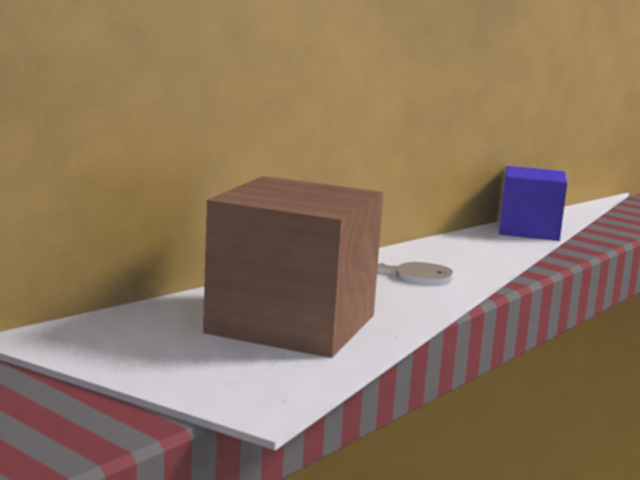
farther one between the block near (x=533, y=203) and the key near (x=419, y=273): the block
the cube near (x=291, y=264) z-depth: 28.3cm
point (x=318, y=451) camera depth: 28.4cm
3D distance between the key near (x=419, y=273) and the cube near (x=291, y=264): 9.1cm
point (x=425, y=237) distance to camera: 42.3cm
